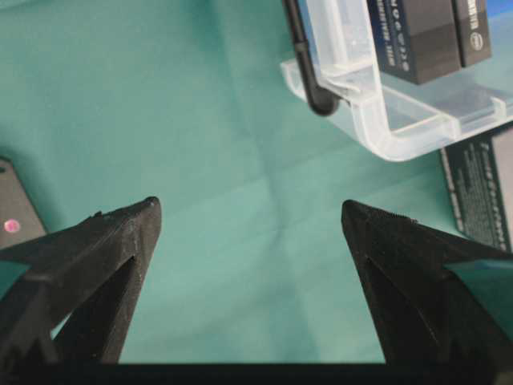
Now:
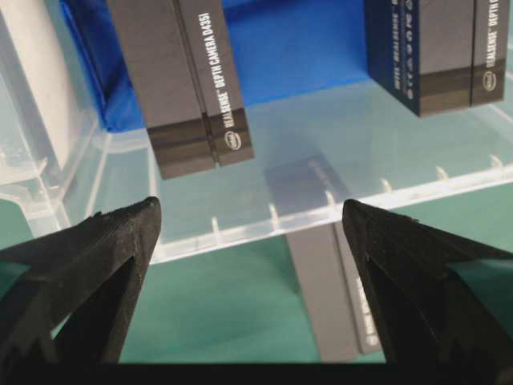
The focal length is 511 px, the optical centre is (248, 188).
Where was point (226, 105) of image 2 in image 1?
[473, 8]
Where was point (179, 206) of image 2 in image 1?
[444, 101]
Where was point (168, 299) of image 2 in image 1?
[345, 246]
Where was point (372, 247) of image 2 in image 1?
on the gripper
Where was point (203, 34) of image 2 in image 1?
out of view
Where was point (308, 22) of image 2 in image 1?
out of view
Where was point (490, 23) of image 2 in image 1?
out of view
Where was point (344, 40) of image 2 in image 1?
out of view
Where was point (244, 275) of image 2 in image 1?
[410, 214]
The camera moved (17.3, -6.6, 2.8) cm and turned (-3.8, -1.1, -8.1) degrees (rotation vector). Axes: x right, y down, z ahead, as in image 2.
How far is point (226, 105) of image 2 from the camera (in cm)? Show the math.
Match in image 1: (473, 8)
Lens distortion: small
Without the rotation = (473, 8) rotated by (3.8, 1.1, 8.1) degrees = (517, 3)
Shift in x = 517 - 226 = 291 px
Pixels from centre = 517 - 248 = 269 px
Depth = (focal length · move right - pixels from centre · move ahead) / shift = (511 · 17.3 - 269 · 2.8) / 291 = (8840.3 - 753.2) / 291 = 8087.1 / 291 = 27.8 cm
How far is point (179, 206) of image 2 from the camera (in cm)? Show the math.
Match in image 1: (444, 101)
Lens distortion: small
Without the rotation = (444, 101) rotated by (3.8, 1.1, 8.1) degrees = (471, 95)
Shift in x = 471 - 179 = 292 px
Pixels from centre = 471 - 248 = 223 px
Depth = (focal length · move right - pixels from centre · move ahead) / shift = (511 · 17.3 - 223 · 2.8) / 292 = (8840.3 - 624.4) / 292 = 8215.9 / 292 = 28.1 cm
